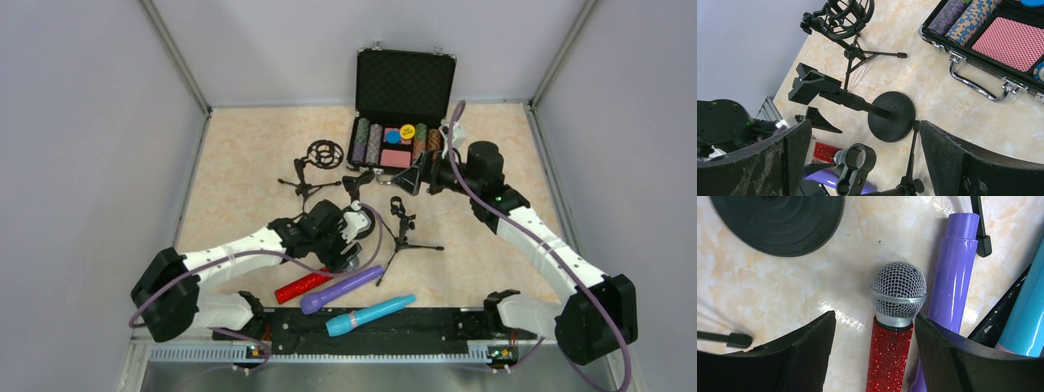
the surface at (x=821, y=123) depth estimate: 33.4 cm.
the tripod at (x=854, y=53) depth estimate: 42.5 cm.
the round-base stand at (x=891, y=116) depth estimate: 37.0 cm.
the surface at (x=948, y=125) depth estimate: 31.8 cm.
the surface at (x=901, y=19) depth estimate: 45.1 cm.
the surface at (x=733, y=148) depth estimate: 22.9 cm.
